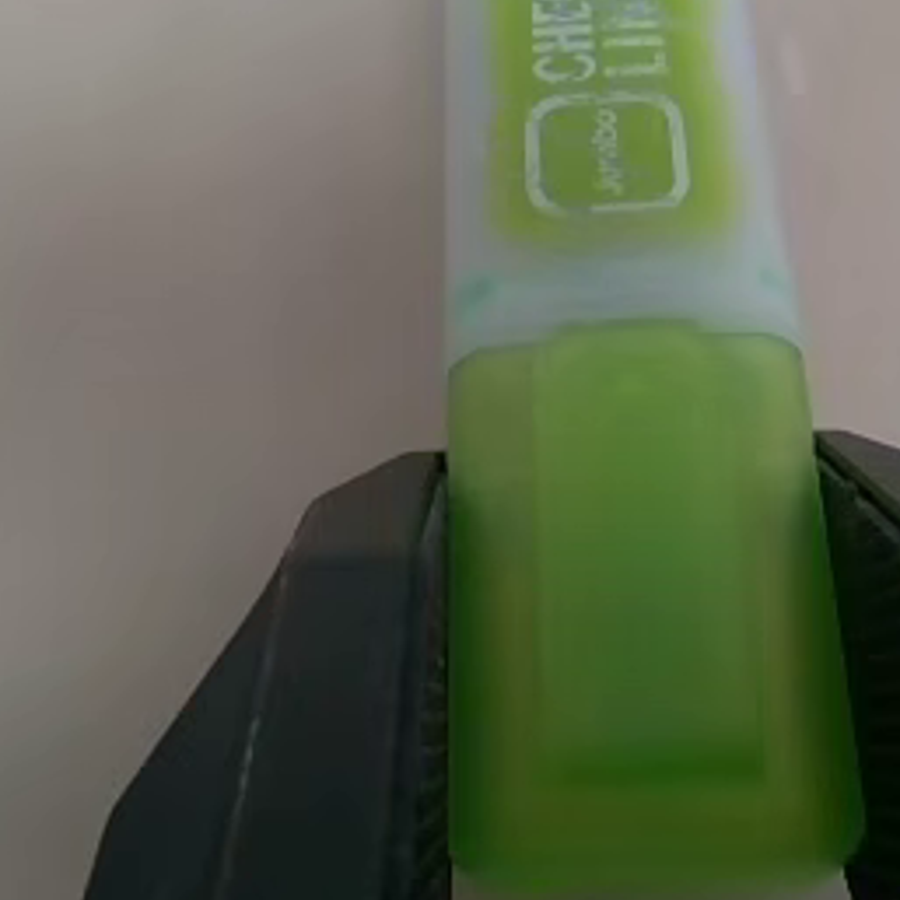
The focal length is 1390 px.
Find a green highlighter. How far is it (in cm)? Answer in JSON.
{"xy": [646, 656], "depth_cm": 8.0}
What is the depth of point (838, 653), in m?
0.082
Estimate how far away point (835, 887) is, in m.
0.099
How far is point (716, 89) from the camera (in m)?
0.101
